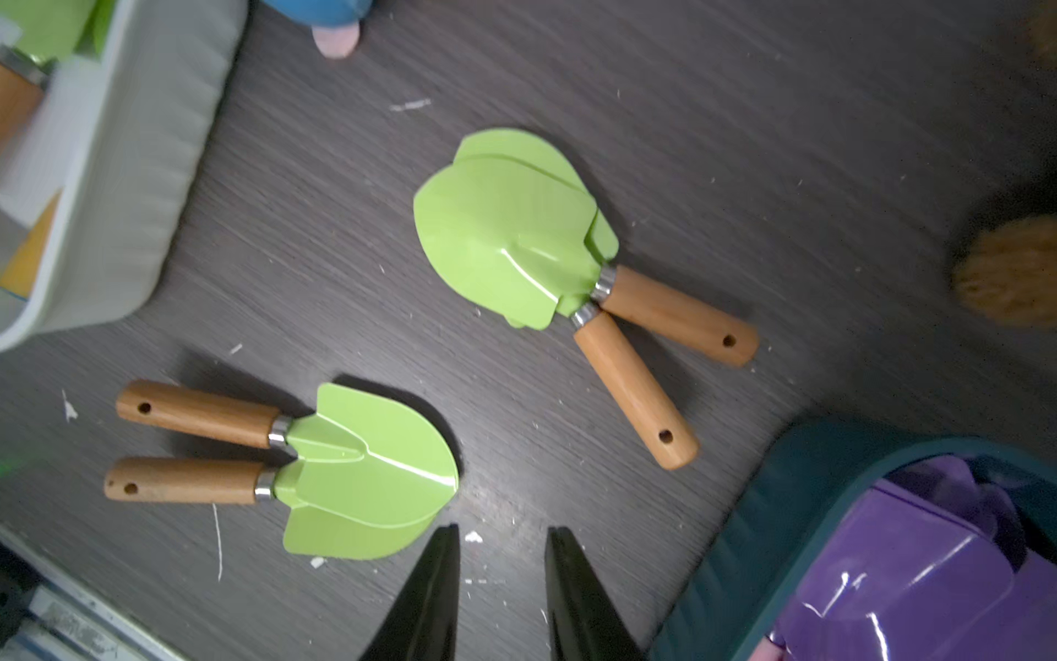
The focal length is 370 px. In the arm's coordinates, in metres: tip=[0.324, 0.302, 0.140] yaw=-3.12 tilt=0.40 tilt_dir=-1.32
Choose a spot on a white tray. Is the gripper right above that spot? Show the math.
White tray: at (112, 141)
Where the gripper would land: (533, 409)
Gap right in the image ≈ -0.182 m
Gap up in the image ≈ 0.122 m
Image right, in the arm's axes = (cos(yaw), sin(yaw)) = (cos(-3.12), sin(-3.12)) = (-1.000, -0.022)
Image up, in the arm's axes = (-sin(yaw), cos(yaw)) = (0.022, -1.000)
Move = gap right × image right + gap up × image up = -0.182 × (-1.000, -0.022) + 0.122 × (0.022, -1.000) = (0.185, -0.118) m
Target = tip + move = (0.324, 0.302) + (0.185, -0.118) = (0.509, 0.184) m
Distance to move = √(0.185² + (-0.118)²) = 0.219 m
Lined up (within 0.02 m)? 0.219 ≥ 0.02, so no
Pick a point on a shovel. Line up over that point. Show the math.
Shovel: at (369, 483)
Where the gripper would land: (533, 409)
Gap right in the image ≈ -0.098 m
Gap up in the image ≈ -0.044 m
Image right, in the arm's axes = (cos(yaw), sin(yaw)) = (cos(-3.12), sin(-3.12)) = (-1.000, -0.022)
Image up, in the arm's axes = (-sin(yaw), cos(yaw)) = (0.022, -1.000)
Move = gap right × image right + gap up × image up = -0.098 × (-1.000, -0.022) + (-0.044) × (0.022, -1.000) = (0.097, 0.046) m
Target = tip + move = (0.324, 0.302) + (0.097, 0.046) = (0.421, 0.348) m
Distance to move = √(0.097² + 0.046²) = 0.107 m
Lined up before the move (within 0.02 m)? 0.107 ≥ 0.02, so no
